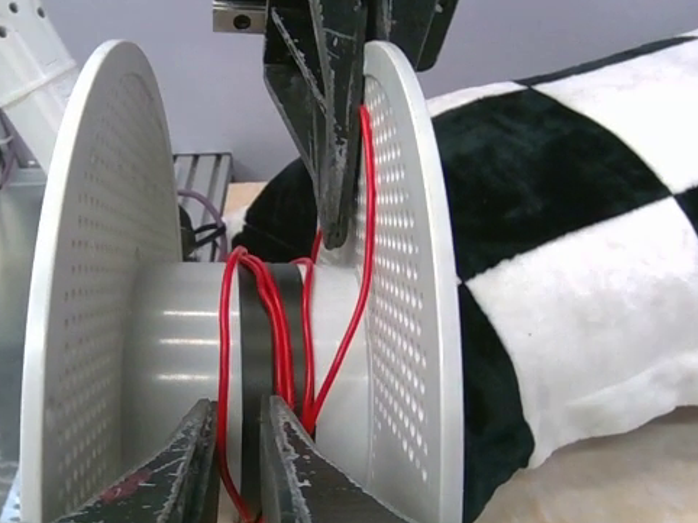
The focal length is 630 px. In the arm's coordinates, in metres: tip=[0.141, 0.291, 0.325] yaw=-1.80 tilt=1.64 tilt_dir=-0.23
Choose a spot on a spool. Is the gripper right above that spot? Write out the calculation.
Spool: pixel (122, 315)
Spot straight below the gripper: (240, 412)
Offset right in the picture ~ -0.027 m
Offset up in the picture ~ 0.016 m
Picture right, in the arm's axes = (cos(yaw), sin(yaw)) = (cos(-1.80), sin(-1.80)) = (-0.227, -0.974)
Picture up, in the arm's axes = (-sin(yaw), cos(yaw)) = (0.974, -0.227)
Move = offset right * picture right + offset up * picture up = -0.027 * (-0.227, -0.974) + 0.016 * (0.974, -0.227) = (0.022, 0.023) m
Target = tip + move = (0.141, 0.291) + (0.022, 0.023) = (0.163, 0.314) m
Distance to move = sqrt(0.022**2 + 0.023**2) = 0.032 m
Lined up (within 0.02 m)? 0.032 >= 0.02, so no
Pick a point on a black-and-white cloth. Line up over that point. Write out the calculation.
Black-and-white cloth: pixel (659, 170)
Spot straight below the gripper: (240, 412)
Offset right in the picture ~ 0.262 m
Offset up in the picture ~ 0.264 m
Picture right, in the arm's axes = (cos(yaw), sin(yaw)) = (cos(-1.80), sin(-1.80)) = (-0.227, -0.974)
Picture up, in the arm's axes = (-sin(yaw), cos(yaw)) = (0.974, -0.227)
Move = offset right * picture right + offset up * picture up = 0.262 * (-0.227, -0.974) + 0.264 * (0.974, -0.227) = (0.198, -0.315) m
Target = tip + move = (0.141, 0.291) + (0.198, -0.315) = (0.339, -0.024) m
Distance to move = sqrt(0.198**2 + (-0.315)**2) = 0.372 m
Lined up already (within 0.02 m)? 0.372 >= 0.02, so no
